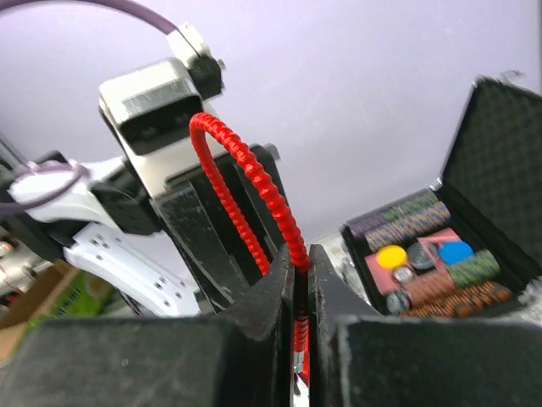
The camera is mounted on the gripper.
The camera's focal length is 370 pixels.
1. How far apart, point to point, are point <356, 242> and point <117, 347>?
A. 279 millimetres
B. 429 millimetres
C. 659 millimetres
C
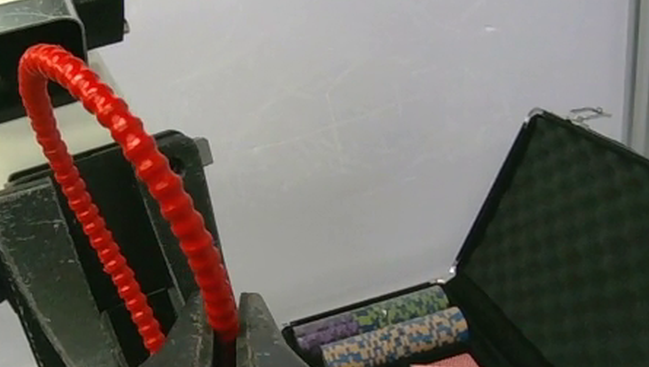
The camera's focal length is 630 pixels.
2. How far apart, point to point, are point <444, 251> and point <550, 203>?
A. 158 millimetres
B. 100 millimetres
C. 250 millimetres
C
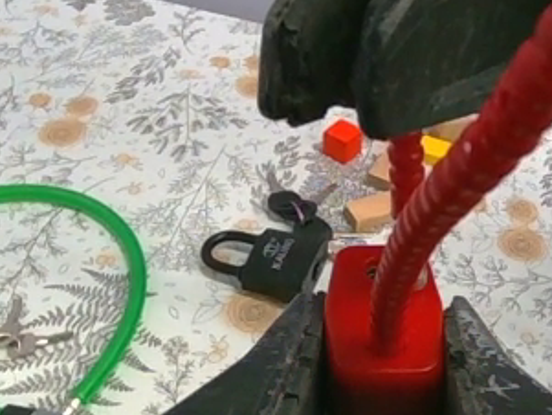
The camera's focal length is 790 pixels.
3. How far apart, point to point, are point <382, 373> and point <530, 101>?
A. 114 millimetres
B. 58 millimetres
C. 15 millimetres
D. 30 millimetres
B
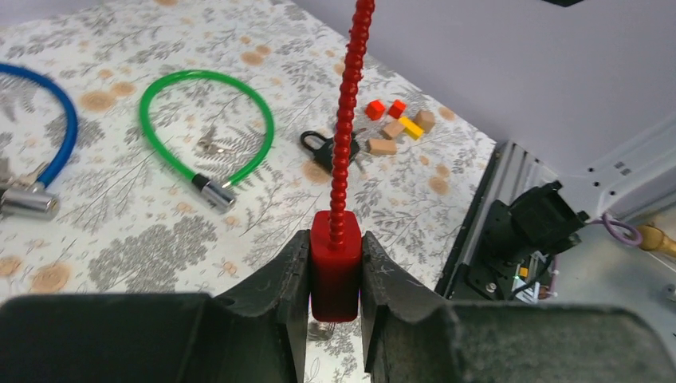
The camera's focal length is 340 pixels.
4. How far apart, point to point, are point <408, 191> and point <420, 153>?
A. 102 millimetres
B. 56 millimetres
A
